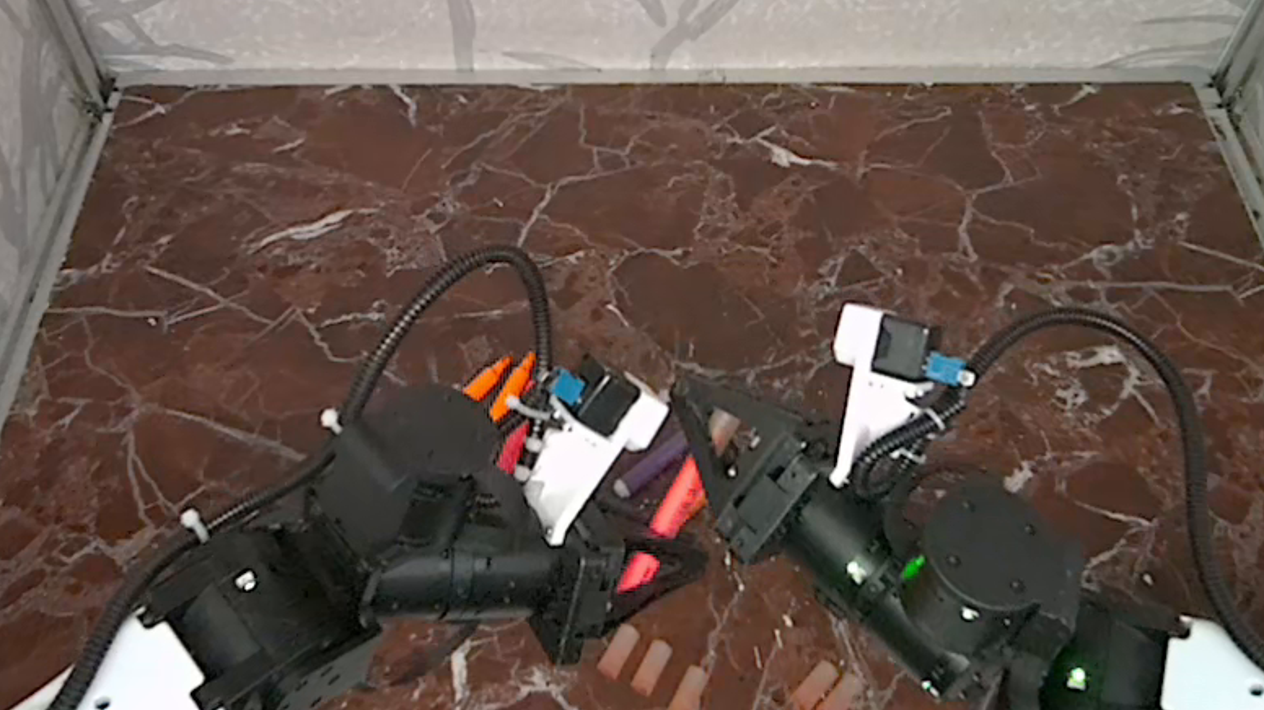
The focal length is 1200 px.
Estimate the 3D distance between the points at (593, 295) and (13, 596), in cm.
51.0
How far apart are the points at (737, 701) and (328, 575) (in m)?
0.40
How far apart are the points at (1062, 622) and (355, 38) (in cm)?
93.8
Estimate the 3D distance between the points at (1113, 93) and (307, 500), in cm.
97.7
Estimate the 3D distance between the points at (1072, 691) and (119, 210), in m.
0.92
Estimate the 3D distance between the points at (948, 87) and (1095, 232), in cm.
21.8
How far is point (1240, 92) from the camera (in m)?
1.26
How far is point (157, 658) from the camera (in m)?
0.51
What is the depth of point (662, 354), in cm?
102.9
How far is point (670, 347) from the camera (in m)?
1.04
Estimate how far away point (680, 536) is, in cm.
66.6
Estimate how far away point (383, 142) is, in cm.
119.4
